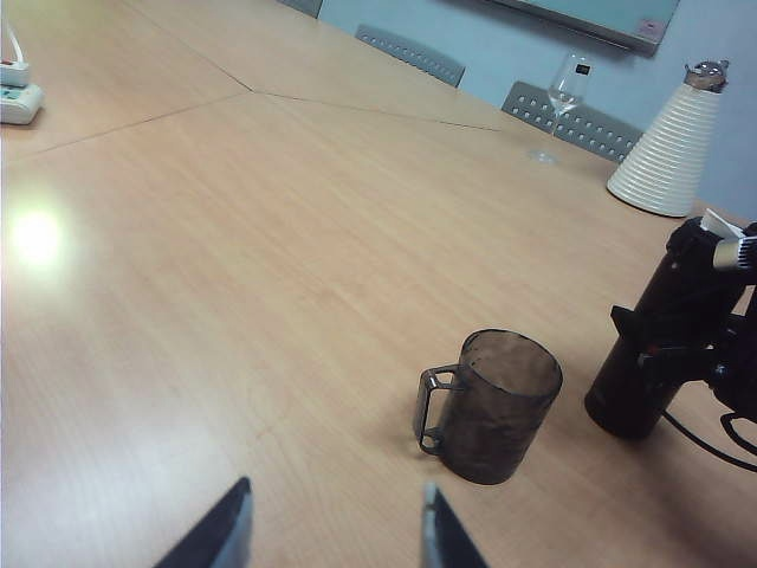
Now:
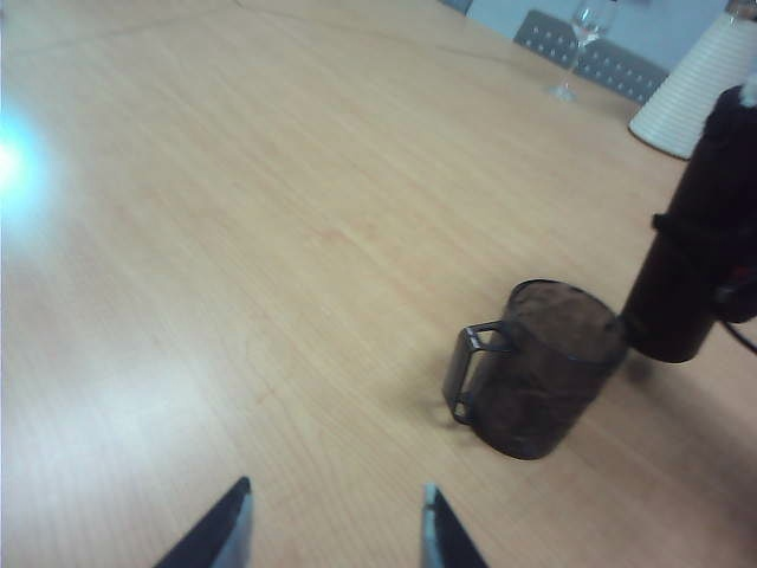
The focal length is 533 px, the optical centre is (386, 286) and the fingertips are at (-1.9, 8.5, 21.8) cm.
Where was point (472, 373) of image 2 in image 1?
[436, 409]
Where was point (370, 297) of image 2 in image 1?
[357, 348]
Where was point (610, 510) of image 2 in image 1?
[558, 527]
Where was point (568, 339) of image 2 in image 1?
[520, 379]
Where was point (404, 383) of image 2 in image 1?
[382, 420]
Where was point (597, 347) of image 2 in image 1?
[541, 384]
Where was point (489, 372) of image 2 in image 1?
[450, 408]
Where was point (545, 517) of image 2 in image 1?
[498, 532]
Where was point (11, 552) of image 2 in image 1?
[58, 553]
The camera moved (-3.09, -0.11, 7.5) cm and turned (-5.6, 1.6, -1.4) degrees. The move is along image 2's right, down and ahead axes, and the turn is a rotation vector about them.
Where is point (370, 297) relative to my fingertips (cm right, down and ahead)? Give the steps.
In image 1: (357, 348)
Lens distortion: small
Corrected for the turn = (357, 348) rotated by (5.6, -1.6, 1.4) degrees = (341, 295)
Shift in x = 341 - 370 = -29 px
Pixels from centre = 341 - 386 = -45 px
Depth = (focal length * move right - pixels from centre * move ahead) / shift = (533 * (-3.09) - (-45) * 7.5) / (-29) = (-1646.97 - (-337.5)) / (-29) = -1309.47 / (-29) = 45.2 cm
Right of the camera = (x - centre x) * depth / focal length = (370 - 386) * 45.2 / 533 = -1.4 cm
Down from the camera = (y - centre y) * depth / focal length = (297 - 286) * 45.2 / 533 = 0.9 cm
Offset = (right, down, depth) - fingertips = (-1.4, 0.9, 45.2) - (-1.9, 8.5, 21.8) = (0.5, -7.6, 23.4) cm
Between the fingers? no
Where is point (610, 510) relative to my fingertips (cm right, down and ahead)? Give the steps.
In image 1: (558, 527)
Lens distortion: small
Corrected for the turn = (558, 527) rotated by (5.6, -1.6, 1.4) degrees = (530, 469)
Shift in x = 530 - 610 = -80 px
Pixels from centre = 530 - 386 = 144 px
Depth = (focal length * move right - pixels from centre * move ahead) / shift = (533 * (-3.09) - 144 * 7.5) / (-80) = (-1646.97 - 1080) / (-80) = -2726.97 / (-80) = 34.1 cm
Right of the camera ~ 14.2 cm
Down from the camera ~ 14.2 cm
Offset = (right, down, depth) - fingertips = (14.2, 14.2, 34.1) - (-1.9, 8.5, 21.8) = (16.1, 5.7, 12.3) cm
Between the fingers? no
